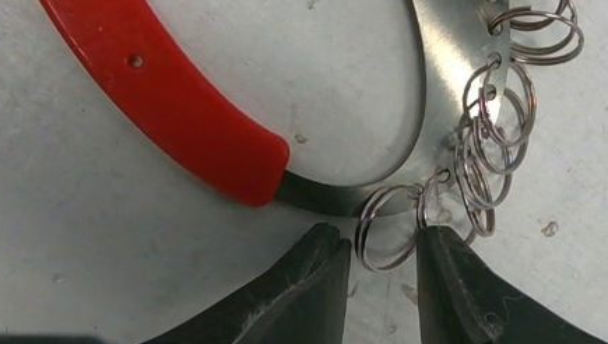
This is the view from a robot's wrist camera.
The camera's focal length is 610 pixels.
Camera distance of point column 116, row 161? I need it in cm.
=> Roughly 13.5 cm.
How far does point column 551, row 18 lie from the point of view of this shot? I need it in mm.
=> Close to 147 mm.
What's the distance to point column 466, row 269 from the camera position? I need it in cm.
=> It's about 10.2 cm away.
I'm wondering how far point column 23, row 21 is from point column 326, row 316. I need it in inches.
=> About 3.2 in apart.
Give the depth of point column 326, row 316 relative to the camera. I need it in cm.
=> Depth: 12.4 cm.
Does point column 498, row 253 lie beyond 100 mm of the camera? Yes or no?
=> Yes
